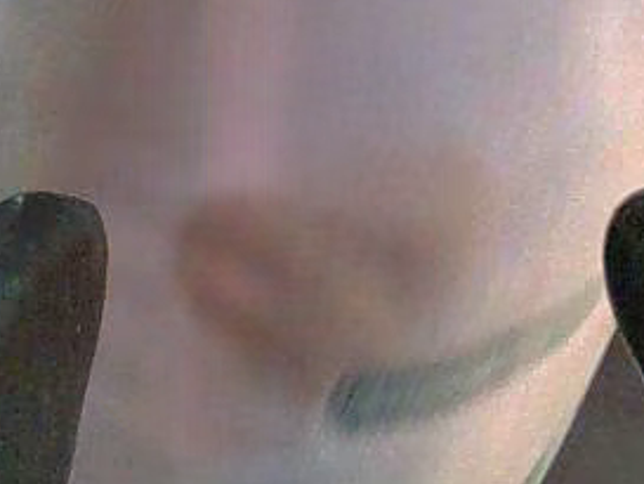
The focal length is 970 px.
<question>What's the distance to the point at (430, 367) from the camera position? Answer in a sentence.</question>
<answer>The range from the camera to the point at (430, 367) is 12.8cm.</answer>
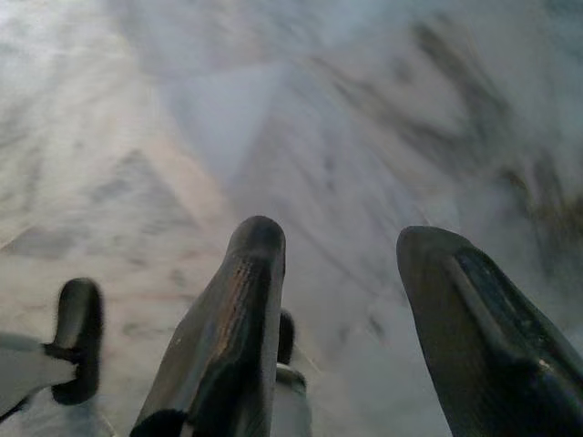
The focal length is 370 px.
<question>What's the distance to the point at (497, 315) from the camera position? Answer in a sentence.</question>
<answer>The range from the camera to the point at (497, 315) is 6.1cm.</answer>
